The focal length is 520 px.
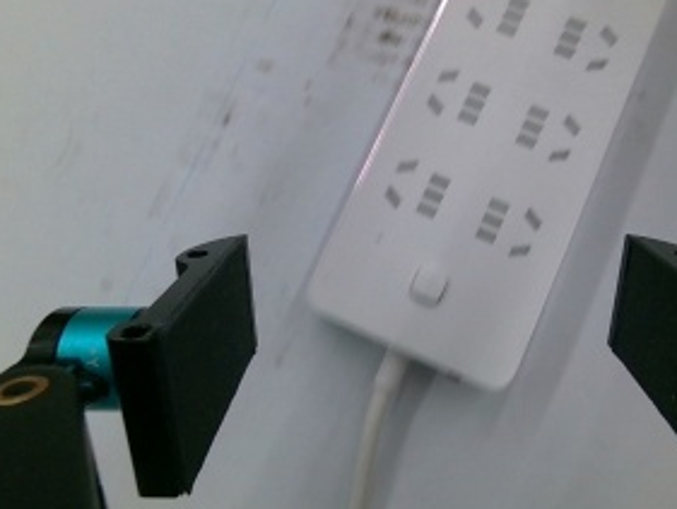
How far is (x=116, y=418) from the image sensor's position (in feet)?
0.780

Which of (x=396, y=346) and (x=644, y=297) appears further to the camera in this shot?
(x=396, y=346)

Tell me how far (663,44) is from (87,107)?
0.902ft

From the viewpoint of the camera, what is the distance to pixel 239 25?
0.857ft

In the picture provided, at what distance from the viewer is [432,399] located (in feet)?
0.722

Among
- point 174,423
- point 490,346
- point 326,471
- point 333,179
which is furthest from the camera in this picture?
point 333,179

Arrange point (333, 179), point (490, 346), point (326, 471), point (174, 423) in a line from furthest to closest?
point (333, 179) > point (326, 471) > point (490, 346) > point (174, 423)

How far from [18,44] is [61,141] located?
0.189ft

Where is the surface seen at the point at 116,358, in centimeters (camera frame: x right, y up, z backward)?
(-3.0, -1.4, -7.5)

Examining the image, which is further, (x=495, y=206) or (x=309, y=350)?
(x=309, y=350)

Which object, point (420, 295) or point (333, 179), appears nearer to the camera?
point (420, 295)

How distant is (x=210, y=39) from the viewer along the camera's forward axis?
26.2 cm

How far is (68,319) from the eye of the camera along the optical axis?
3.47 inches

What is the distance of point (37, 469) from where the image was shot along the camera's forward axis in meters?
0.056

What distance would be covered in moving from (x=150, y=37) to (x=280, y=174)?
9.7cm

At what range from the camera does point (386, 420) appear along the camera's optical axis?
8.70 inches

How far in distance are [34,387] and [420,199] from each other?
15.7 cm

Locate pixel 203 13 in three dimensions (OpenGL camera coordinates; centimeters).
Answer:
(-6.5, 11.8, -26.5)

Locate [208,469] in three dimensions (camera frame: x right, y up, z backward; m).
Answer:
(-0.055, -0.092, -0.229)

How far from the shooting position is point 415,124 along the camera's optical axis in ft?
0.694

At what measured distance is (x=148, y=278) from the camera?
0.246 meters

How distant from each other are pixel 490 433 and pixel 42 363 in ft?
0.592

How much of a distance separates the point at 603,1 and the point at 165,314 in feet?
0.722
